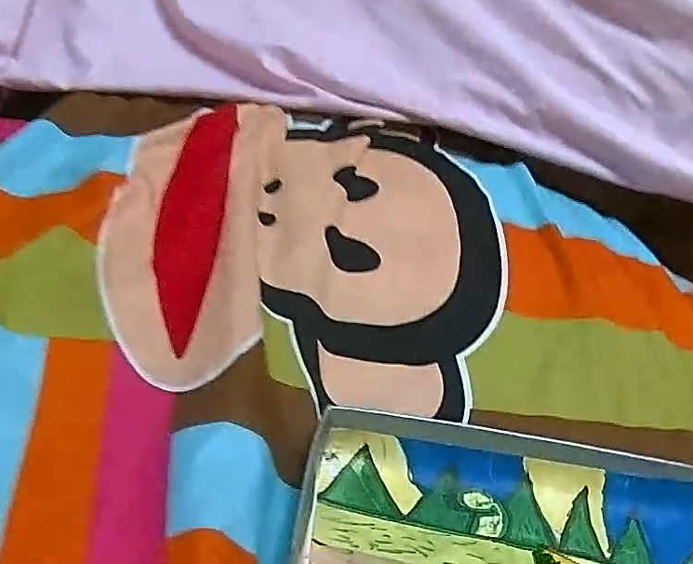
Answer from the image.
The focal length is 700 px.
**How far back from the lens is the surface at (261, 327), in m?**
0.384 m

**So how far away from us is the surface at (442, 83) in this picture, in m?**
0.601 m

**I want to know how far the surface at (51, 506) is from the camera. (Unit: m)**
0.282 m

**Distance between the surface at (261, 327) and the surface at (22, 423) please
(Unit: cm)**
14.1 cm

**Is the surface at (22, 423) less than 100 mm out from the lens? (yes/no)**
no

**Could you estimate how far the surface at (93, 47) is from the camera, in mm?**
609 mm

